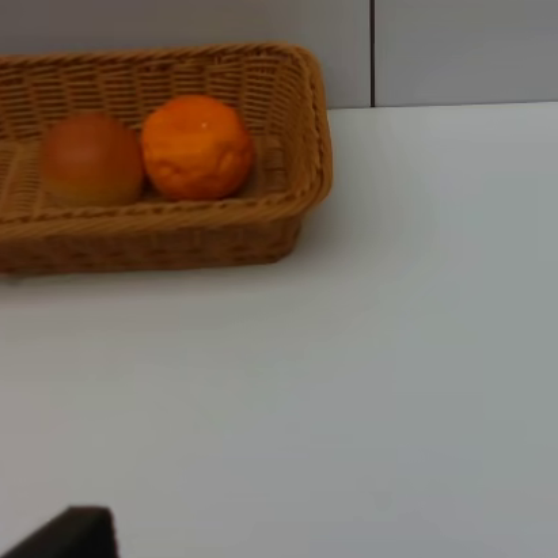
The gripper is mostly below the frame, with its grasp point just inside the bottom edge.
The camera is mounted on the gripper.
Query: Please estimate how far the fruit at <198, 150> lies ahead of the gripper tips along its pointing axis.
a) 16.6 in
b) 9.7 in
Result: a
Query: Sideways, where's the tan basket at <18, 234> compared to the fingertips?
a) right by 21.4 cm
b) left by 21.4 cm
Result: b
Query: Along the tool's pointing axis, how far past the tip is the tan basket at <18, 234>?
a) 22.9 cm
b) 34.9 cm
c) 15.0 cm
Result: b
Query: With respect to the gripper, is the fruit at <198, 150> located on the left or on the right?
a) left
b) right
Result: a
